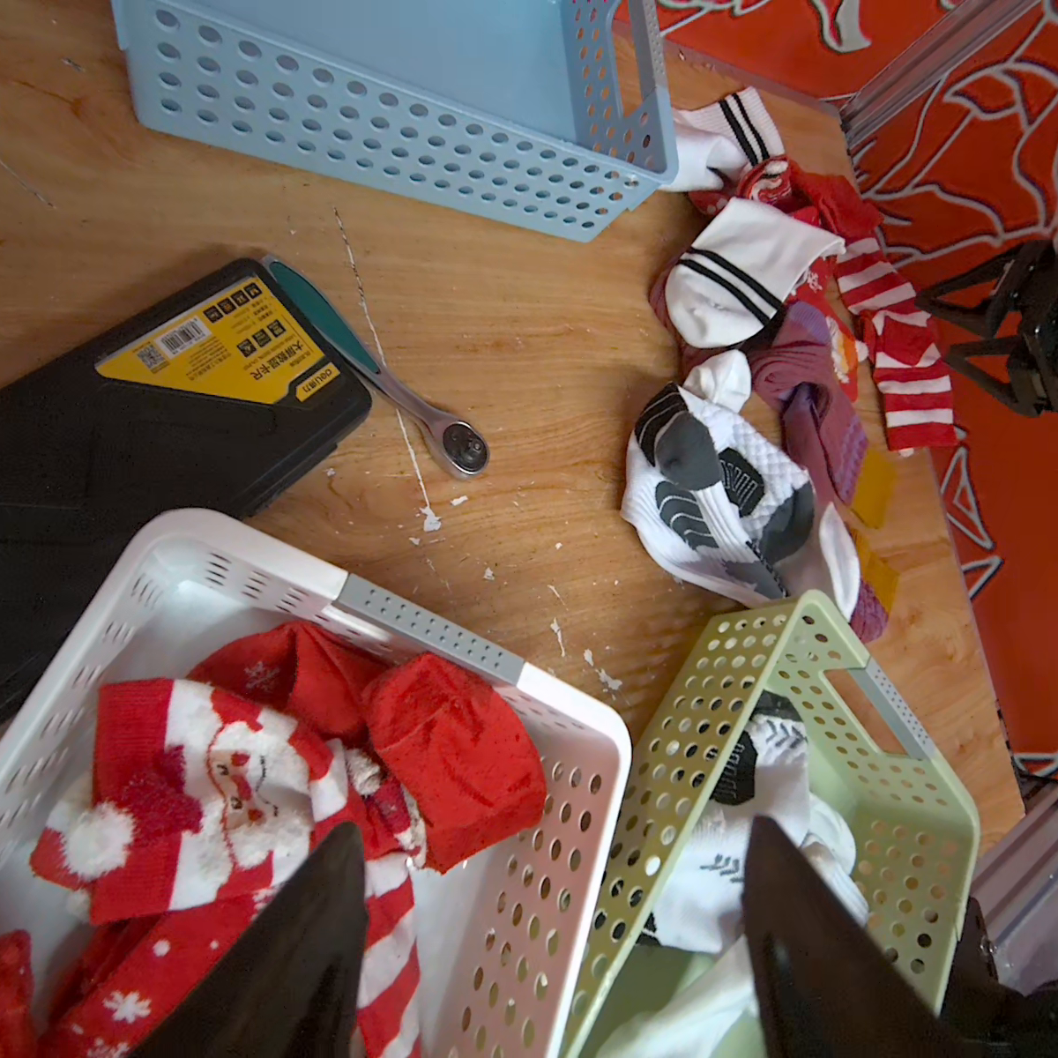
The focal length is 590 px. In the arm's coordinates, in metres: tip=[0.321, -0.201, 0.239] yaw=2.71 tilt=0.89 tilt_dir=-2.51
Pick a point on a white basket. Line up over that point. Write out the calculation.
White basket: pixel (514, 986)
Going straight down, the gripper lands at: (335, 756)
Error right in the picture ≈ 0.082 m
Error up in the picture ≈ -0.089 m
Picture right, in the arm's axes = (cos(yaw), sin(yaw)) = (cos(2.71), sin(2.71)) = (-0.908, 0.418)
Picture up, in the arm's axes = (-sin(yaw), cos(yaw)) = (-0.418, -0.908)
Move = error right * picture right + error up * picture up = 0.082 * (-0.908, 0.418) + (-0.089) * (-0.418, -0.908) = (-0.037, 0.115) m
New position = tip + move = (0.321, -0.201) + (-0.037, 0.115) = (0.284, -0.086) m
Length of the move = sqrt((-0.037)^2 + 0.115^2) = 0.121 m
Already lined up (within 0.02 m)? 0.121 >= 0.02, so no
